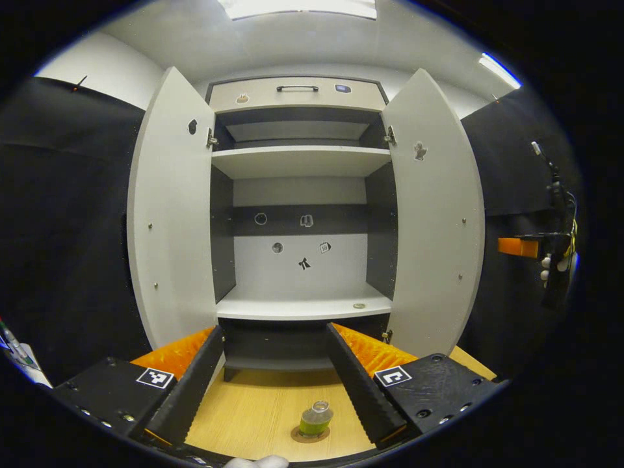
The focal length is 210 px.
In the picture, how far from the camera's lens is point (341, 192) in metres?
0.700

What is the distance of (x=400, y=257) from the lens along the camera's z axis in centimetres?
46.7

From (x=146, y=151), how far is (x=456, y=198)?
1.533 ft

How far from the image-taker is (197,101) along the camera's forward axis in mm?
317

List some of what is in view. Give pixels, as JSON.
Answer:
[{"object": "green-filled bottle", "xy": [315, 418]}]

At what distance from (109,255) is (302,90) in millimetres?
985

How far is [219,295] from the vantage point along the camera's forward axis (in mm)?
515

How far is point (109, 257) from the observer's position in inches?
22.05

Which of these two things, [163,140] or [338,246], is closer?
[163,140]

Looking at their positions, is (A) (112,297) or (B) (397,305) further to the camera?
(A) (112,297)

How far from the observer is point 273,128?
55.8 cm

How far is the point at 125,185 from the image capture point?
2.101 feet

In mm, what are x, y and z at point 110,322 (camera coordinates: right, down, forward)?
(-839, 441, 498)

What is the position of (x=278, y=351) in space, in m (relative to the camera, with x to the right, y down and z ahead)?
(-0.086, 0.401, 0.534)

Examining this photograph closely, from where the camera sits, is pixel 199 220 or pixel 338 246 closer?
pixel 199 220

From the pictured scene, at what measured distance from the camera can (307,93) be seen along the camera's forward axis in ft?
1.414

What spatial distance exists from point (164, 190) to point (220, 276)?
0.343 metres

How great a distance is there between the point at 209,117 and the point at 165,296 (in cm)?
45.8
